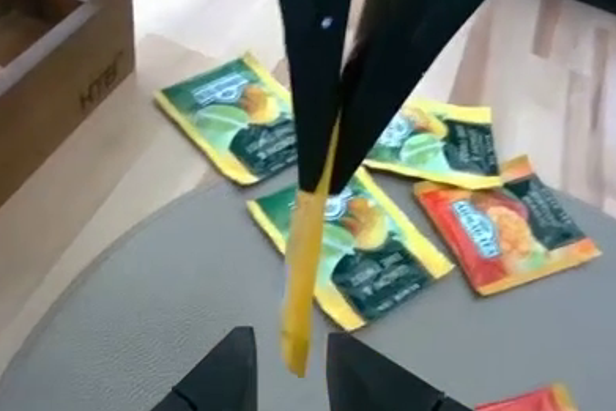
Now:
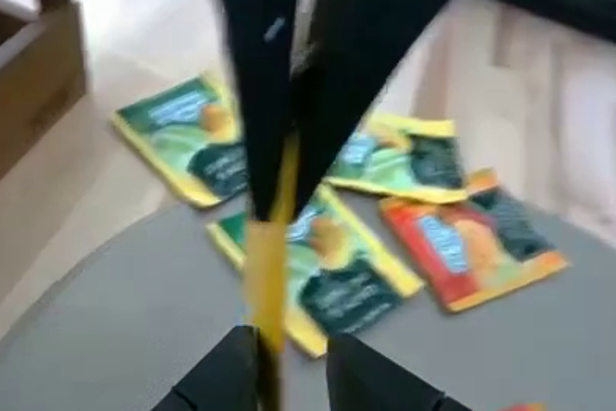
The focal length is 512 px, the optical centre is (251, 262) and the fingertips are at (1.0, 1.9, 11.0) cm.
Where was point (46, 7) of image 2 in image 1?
out of view
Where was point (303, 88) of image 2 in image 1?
[351, 76]
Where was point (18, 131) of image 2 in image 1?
[69, 106]
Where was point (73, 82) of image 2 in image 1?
[120, 61]
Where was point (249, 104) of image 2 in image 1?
[298, 88]
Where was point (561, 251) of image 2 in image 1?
[593, 240]
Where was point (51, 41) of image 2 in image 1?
[103, 21]
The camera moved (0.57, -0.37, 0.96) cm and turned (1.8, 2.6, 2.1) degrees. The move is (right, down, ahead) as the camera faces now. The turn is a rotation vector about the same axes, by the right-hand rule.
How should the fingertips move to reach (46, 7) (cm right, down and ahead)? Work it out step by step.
Same point in image 1: out of view, so can't triangulate
Depth by eye ≈ 22.3 cm
Right of the camera ≈ -9.0 cm
Down from the camera ≈ -11.3 cm
Offset = (right, down, depth) - fingertips = (-9.0, -11.3, 22.3) - (1.0, 1.9, 11.0) = (-10.0, -13.2, 11.3) cm
Would closing now pinch that exact spot? no
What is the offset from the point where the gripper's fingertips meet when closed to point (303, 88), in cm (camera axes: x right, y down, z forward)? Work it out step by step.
Same point in image 1: (351, 76)
Lens distortion: small, but the point shifts too little to triangulate reliably
Depth by eye ≈ 9.7 cm
Right of the camera = (x - centre x) · depth / focal length = (303 - 251) · 9.7 / 512 = 1.0 cm
Down from the camera = (y - centre y) · depth / focal length = (88 - 262) · 9.7 / 512 = -3.3 cm
Offset = (right, down, depth) - fingertips = (1.0, -3.3, 9.7) - (1.0, 1.9, 11.0) = (0.0, -5.2, -1.3) cm
Would closing now pinch that exact spot? no
